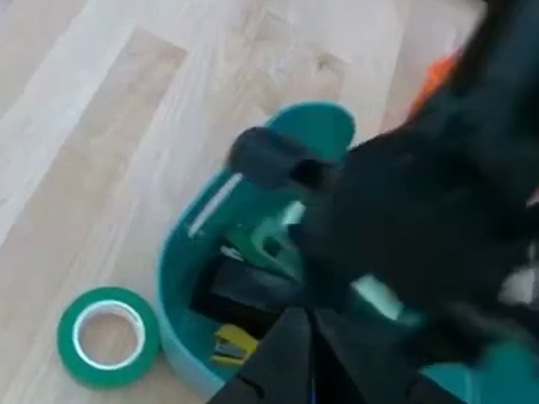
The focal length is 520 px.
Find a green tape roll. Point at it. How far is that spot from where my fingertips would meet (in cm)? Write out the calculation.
Where the fingertips would meet: pixel (308, 326), depth ≈ 11.0 cm
Green tape roll: pixel (111, 300), depth ≈ 32.9 cm
Ahead = object depth − fingertip depth = 32.9 − 11.0 = 21.9 cm
Right of the fingertips ≈ -10.3 cm
Down from the fingertips ≈ 2.2 cm
Distance = √(ahead² + right² + down²) = √(21.9² + (-10.3)² + 2.2²) = 24.3 cm
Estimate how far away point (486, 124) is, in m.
0.181
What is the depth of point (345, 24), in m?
0.532
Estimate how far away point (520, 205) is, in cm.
17.8
